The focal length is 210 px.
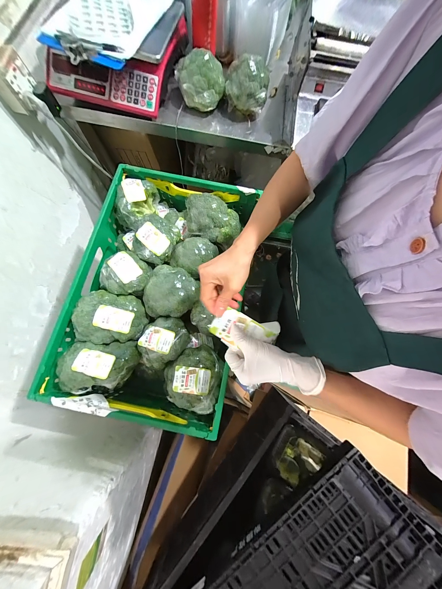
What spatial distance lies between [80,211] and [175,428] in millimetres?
802

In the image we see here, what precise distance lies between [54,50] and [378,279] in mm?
838

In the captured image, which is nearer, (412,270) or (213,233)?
(412,270)

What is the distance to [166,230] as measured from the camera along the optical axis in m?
0.514

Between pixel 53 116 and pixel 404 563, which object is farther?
pixel 53 116

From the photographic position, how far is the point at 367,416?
275 millimetres

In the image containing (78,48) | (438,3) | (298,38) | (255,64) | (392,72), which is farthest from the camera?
(298,38)

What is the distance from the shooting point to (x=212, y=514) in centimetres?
44.9

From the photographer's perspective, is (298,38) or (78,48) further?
(298,38)

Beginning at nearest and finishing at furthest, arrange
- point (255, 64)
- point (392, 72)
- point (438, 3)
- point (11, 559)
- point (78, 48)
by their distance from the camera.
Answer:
point (438, 3) → point (392, 72) → point (11, 559) → point (78, 48) → point (255, 64)

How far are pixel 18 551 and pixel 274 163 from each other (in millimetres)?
1101

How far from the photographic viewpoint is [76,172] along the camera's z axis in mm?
714

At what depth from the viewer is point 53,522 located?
0.303 m

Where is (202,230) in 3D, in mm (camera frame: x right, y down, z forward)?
(-48, -167, 539)

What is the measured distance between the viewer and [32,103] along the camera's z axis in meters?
0.479

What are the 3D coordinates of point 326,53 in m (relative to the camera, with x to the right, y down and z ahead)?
(0.229, -0.524, 0.449)

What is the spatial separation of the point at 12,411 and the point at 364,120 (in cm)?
100.9

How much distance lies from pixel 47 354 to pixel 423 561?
79.0 centimetres

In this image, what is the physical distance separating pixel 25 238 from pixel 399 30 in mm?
798

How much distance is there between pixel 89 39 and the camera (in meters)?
0.459

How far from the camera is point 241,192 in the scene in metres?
0.546

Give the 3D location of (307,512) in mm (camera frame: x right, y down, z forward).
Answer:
(168, 423, 401)

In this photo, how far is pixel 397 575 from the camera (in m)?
0.357
